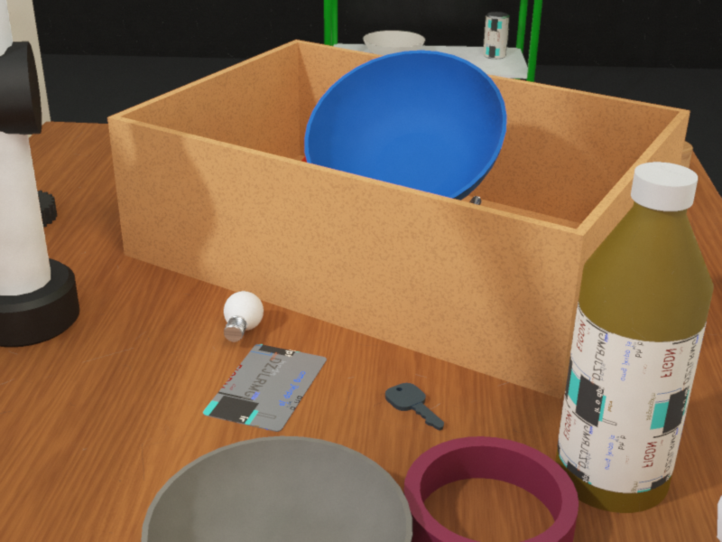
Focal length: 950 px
the card at (265, 387) camera depth:
24.8 inches
shallower of the bottle at (635, 348) and the bulb at (242, 314):
The bottle
depth reading for pixel (63, 301):
26.5 inches
